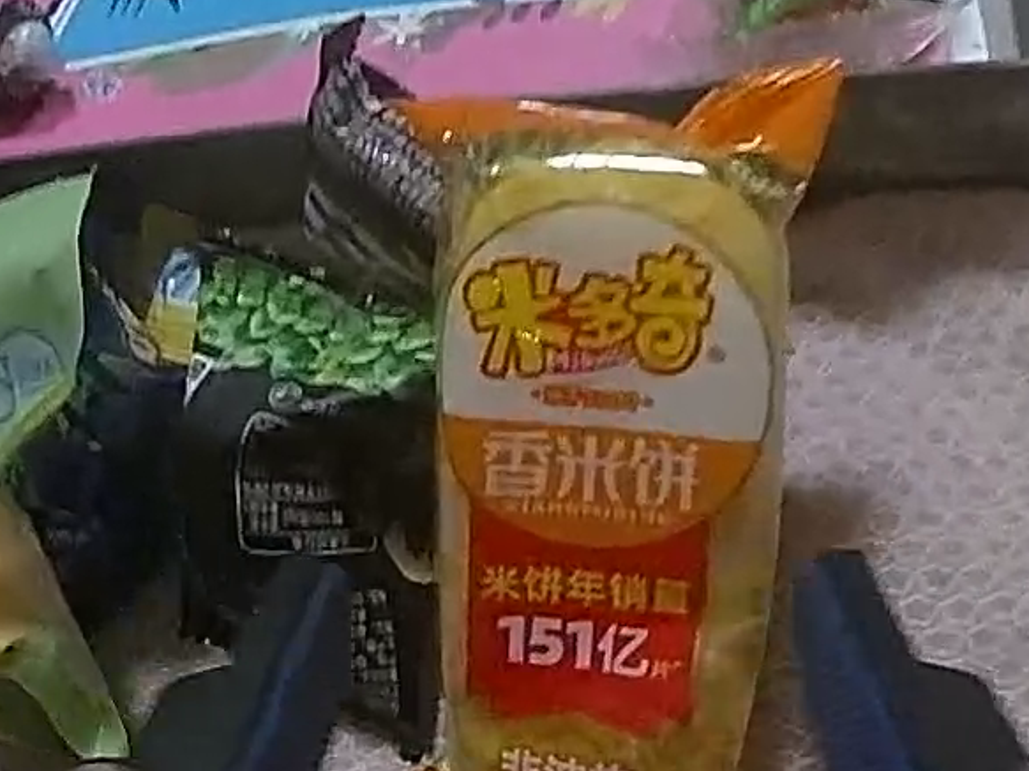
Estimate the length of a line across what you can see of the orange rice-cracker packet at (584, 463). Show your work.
Physical size ≈ 3.7 cm
Endpoints: (437, 445), (780, 488)
Size in the image = √((780 − 437)² + (488 − 445)²) = 346 px
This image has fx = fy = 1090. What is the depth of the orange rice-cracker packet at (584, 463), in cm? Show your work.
Distance = focal length × physical size ÷ size in the image = 1090 × 3.7 ÷ 346 = 11.7 cm
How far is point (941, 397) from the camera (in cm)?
15.7
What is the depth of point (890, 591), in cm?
14.1
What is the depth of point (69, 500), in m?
0.162
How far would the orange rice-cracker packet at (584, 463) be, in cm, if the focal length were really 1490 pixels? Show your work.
Distance = focal length × physical size ÷ size in the image = 1490 × 3.7 ÷ 346 = 15.9 cm
